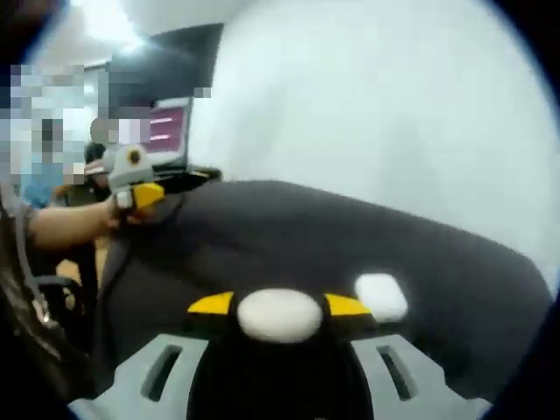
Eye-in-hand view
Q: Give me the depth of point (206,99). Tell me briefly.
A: Point (206,99) has a depth from the camera of 1466 millimeters.
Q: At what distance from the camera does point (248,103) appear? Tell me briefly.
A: Relative to the camera, point (248,103) sits at a depth of 993 millimeters.
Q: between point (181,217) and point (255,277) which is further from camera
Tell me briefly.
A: As for point (181,217) and point (255,277), the farther away is point (181,217).
